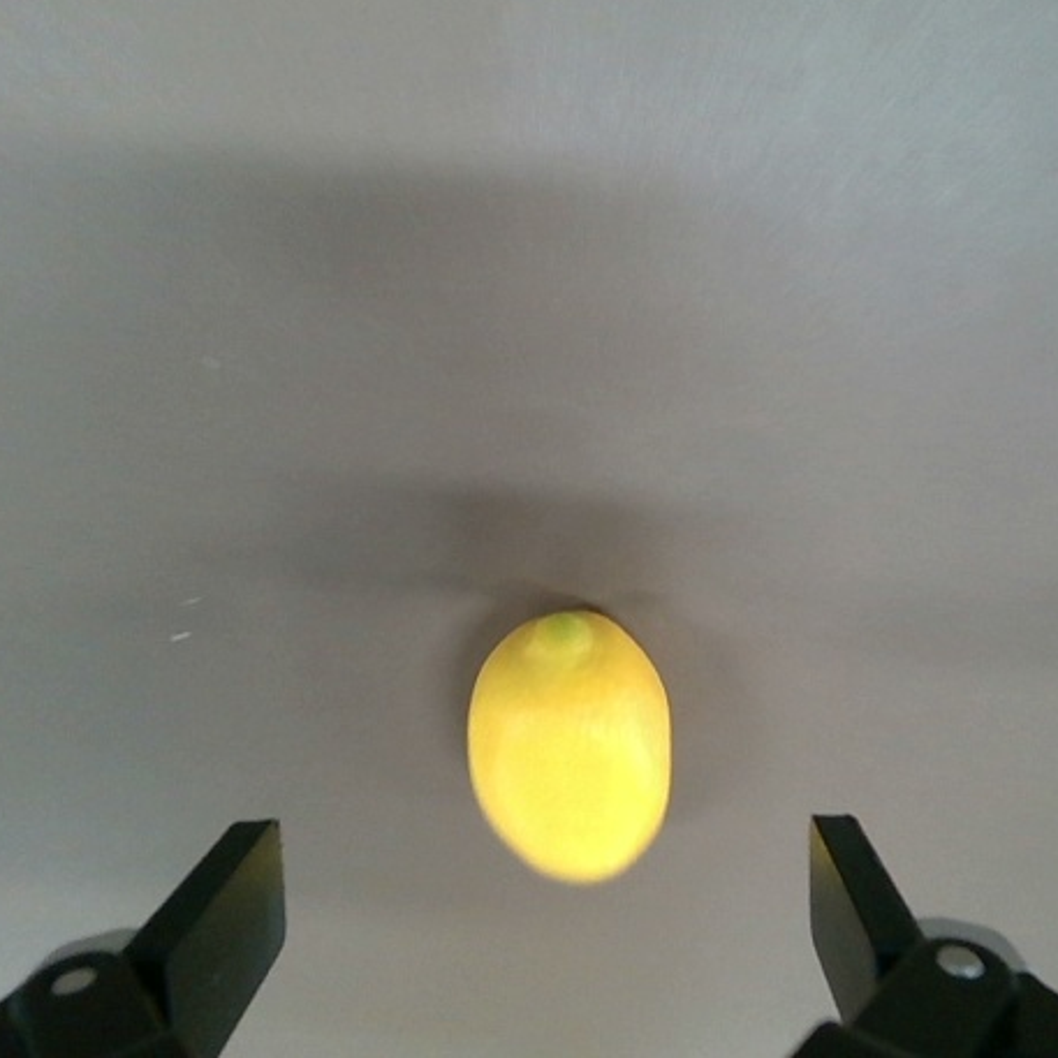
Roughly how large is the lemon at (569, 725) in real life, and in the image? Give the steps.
Actual span ~ 8.4 cm
Opposite edges: (569, 612), (569, 880)
Apparent span = 880 - 612 = 268 px
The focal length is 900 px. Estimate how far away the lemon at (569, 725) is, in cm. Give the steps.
Depth = focal length * actual span / apparent span = 900 * 8.4 / 268 = 28.2 cm
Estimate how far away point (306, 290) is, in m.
0.27
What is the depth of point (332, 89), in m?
0.25
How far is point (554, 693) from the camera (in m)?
0.26
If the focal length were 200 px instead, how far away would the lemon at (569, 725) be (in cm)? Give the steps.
Depth = focal length * actual span / apparent span = 200 * 8.4 / 268 = 6.3 cm
